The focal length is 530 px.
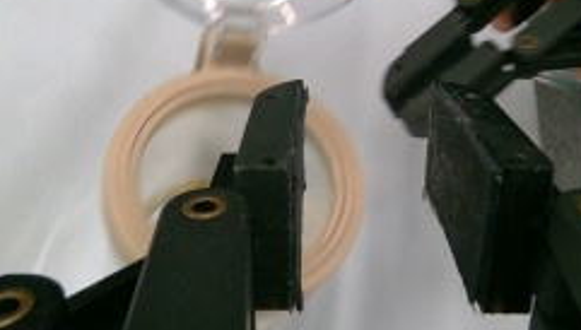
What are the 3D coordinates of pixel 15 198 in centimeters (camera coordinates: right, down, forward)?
(-11.8, 1.4, 23.3)

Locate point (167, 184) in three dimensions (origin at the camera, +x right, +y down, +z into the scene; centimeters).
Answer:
(-5.7, 0.8, 24.8)

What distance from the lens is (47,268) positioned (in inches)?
8.85

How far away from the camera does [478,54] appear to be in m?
0.167

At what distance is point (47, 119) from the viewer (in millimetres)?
252

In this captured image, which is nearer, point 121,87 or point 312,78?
point 121,87

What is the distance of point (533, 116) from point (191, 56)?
0.737 ft

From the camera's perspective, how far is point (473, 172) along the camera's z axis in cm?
7.9

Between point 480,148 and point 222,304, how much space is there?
45 millimetres

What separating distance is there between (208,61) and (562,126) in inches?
55.97

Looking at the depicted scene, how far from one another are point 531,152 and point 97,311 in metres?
0.063

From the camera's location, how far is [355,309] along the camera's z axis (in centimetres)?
25.3

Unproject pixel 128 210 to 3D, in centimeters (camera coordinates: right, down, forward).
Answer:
(-4.4, 1.2, 14.9)

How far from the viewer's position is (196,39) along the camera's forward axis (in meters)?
0.294

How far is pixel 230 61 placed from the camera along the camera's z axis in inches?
7.13

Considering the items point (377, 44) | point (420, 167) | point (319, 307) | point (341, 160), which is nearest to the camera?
point (341, 160)

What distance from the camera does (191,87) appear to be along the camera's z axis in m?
0.171

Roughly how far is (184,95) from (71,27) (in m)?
0.144

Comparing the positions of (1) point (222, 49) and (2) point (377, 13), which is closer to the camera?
(1) point (222, 49)

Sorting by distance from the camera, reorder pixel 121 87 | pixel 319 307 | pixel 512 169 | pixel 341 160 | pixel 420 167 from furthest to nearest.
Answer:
pixel 420 167 > pixel 121 87 > pixel 319 307 > pixel 341 160 > pixel 512 169

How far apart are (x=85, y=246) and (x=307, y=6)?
143mm

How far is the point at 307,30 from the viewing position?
1.055 ft
